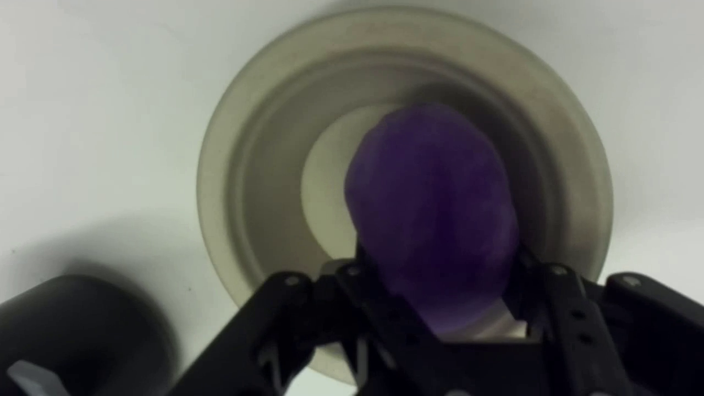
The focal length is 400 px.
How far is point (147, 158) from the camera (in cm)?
21.5
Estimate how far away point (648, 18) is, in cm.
14.5
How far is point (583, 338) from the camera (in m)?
0.09
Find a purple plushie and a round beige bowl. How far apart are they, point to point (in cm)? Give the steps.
Purple plushie: pixel (426, 182), depth ≈ 13.0 cm
Round beige bowl: pixel (370, 61), depth ≈ 13.8 cm
Offset in the image plane ≈ 4.5 cm
Depth offset = 13.8 − 13.0 = 0.8 cm
Straight-line distance = √(offset in the image plane² + depth offset²) = √(4.5² + 0.8²) = 4.6 cm
